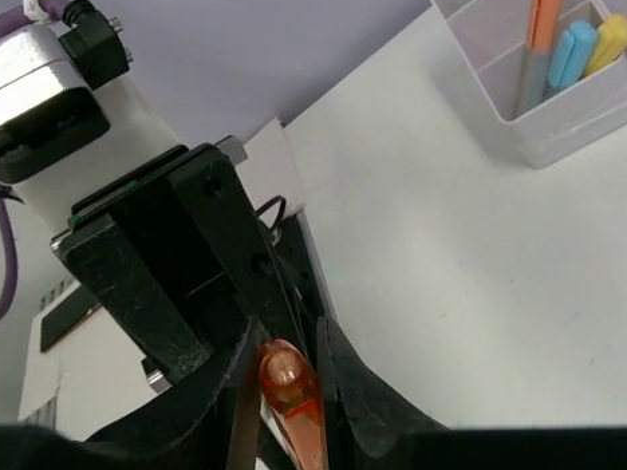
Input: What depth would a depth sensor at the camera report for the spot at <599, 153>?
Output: Around 16.9 inches.
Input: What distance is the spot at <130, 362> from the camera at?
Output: Around 27.4 inches.
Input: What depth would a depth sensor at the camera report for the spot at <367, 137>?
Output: Around 24.2 inches.
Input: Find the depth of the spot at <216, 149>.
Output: Around 7.5 inches.
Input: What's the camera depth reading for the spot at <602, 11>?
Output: Around 15.1 inches.
